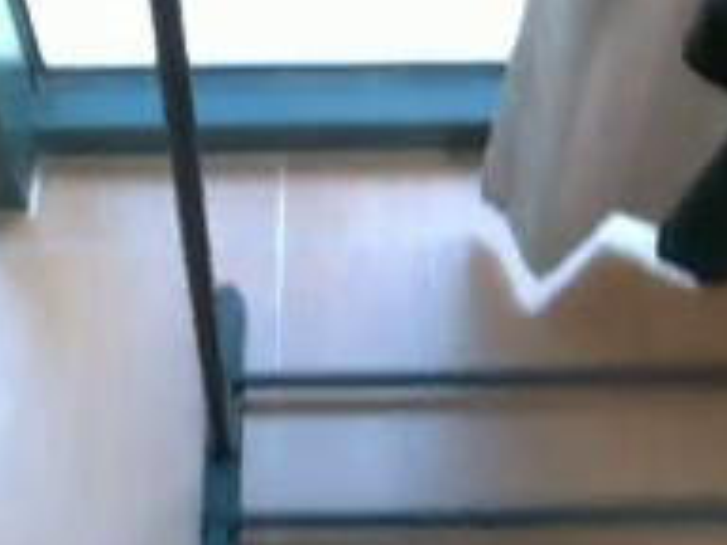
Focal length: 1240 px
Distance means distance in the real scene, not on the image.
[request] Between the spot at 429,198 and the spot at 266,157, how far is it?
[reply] 0.22 m
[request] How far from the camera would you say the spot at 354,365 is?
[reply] 1.44 m
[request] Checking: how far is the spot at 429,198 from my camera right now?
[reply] 1.60 m
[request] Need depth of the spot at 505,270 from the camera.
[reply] 1.53 m
